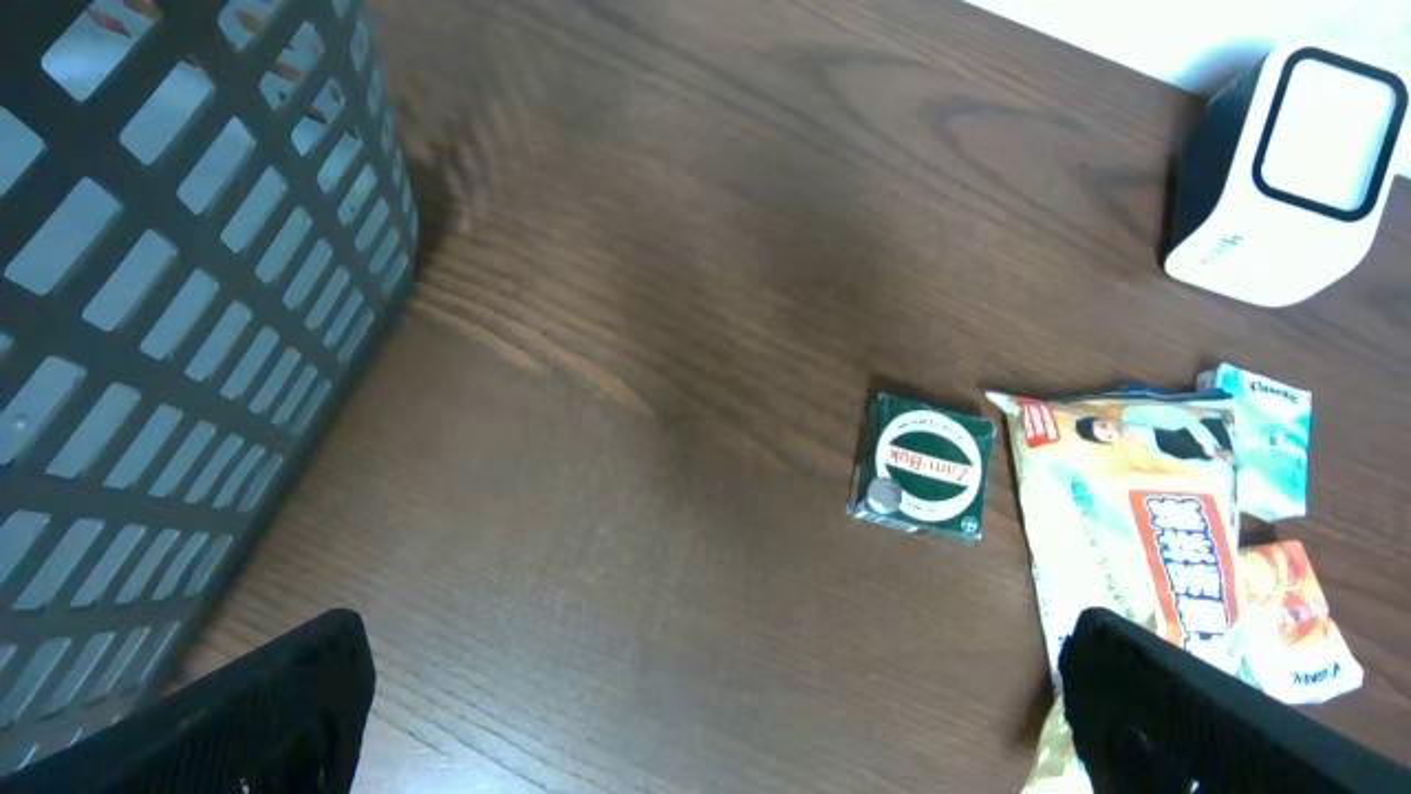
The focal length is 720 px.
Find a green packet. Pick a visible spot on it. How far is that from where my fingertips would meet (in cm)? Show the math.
Where the fingertips would meet: at (704, 652), depth ≈ 9.5 cm
Green packet: at (922, 444), depth ≈ 35.9 cm
Ahead = object depth - fingertip depth = 35.9 - 9.5 = 26.4 cm
Right of the fingertips ≈ 10.7 cm
Down from the fingertips ≈ -1.1 cm
Straight-line distance = √(ahead² + right² + down²) = √(26.4² + 10.7² + (-1.1)²) = 28.5 cm
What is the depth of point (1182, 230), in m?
0.42
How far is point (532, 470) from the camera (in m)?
0.36
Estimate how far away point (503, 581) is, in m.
0.34
